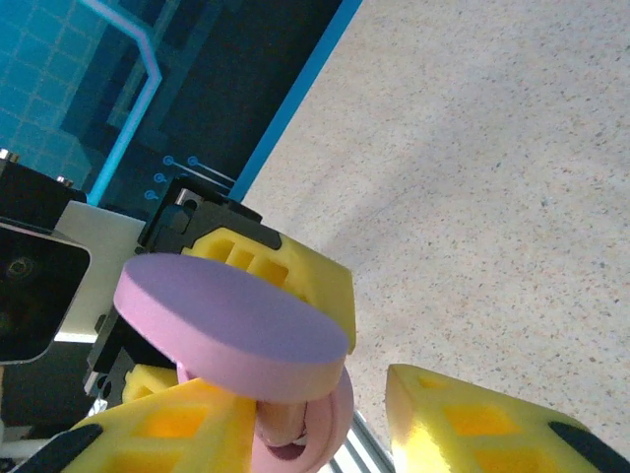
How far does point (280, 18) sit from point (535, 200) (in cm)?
54.3

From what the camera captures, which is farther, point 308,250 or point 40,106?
point 40,106

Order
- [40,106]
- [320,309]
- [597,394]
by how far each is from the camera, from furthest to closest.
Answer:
1. [40,106]
2. [597,394]
3. [320,309]

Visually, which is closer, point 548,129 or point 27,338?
point 27,338

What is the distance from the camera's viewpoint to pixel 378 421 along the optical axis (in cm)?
39.6

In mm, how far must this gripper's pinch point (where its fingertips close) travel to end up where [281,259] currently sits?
42

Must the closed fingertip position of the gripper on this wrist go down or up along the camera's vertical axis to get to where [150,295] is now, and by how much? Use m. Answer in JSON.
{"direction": "up", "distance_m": 0.024}

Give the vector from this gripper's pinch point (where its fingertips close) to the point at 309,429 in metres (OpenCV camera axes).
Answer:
(-0.003, 0.012, 0.001)

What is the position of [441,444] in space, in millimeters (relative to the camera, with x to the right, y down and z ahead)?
(19, 31, 57)

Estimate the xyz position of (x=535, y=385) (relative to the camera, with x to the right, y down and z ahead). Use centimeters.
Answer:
(17.8, 11.9, 31.2)

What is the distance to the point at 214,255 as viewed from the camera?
0.442 ft

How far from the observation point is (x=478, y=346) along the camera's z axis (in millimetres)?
351

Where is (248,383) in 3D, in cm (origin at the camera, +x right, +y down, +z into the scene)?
(-1.1, 2.4, 6.5)

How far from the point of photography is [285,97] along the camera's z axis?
0.737 m

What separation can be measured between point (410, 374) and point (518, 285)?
309 millimetres

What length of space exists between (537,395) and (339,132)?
0.426 m

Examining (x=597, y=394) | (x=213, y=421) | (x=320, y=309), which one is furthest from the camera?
(x=597, y=394)

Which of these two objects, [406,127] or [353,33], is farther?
[353,33]

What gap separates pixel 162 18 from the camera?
588mm

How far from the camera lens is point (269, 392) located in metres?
0.066

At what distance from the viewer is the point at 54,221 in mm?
126

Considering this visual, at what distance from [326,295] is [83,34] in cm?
63.2

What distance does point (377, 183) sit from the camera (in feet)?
1.636

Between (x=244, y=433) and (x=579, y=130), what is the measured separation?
0.396 meters

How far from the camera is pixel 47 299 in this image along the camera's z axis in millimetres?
122

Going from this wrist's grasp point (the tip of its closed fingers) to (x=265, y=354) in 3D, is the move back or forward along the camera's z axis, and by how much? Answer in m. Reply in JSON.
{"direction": "back", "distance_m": 0.027}

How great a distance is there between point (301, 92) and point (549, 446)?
0.711 m
